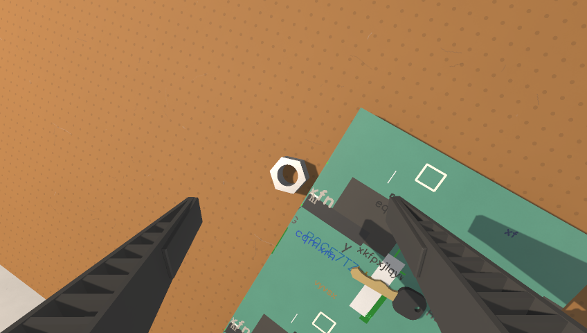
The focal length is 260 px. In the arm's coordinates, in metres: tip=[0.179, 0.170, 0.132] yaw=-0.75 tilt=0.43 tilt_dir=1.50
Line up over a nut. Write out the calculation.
Nut: at (280, 178)
Going straight down, the gripper lands at: (325, 179)
Offset right in the picture: about -0.038 m
Offset up in the picture: about -0.002 m
Picture right, in the arm's axes = (cos(yaw), sin(yaw)) = (cos(-0.75), sin(-0.75)) = (0.732, -0.682)
Picture up, in the arm's axes = (-sin(yaw), cos(yaw)) = (0.682, 0.732)
Move = offset right * picture right + offset up * picture up = -0.038 * (0.732, -0.682) + (-0.002) * (0.682, 0.732) = (-0.029, 0.024) m
New position = tip + move = (0.179, 0.170) + (-0.029, 0.024) = (0.150, 0.194) m
Length of the move = sqrt((-0.029)^2 + 0.024^2) = 0.038 m
Lined up before the move (within 0.02 m)? 0.038 >= 0.02, so no
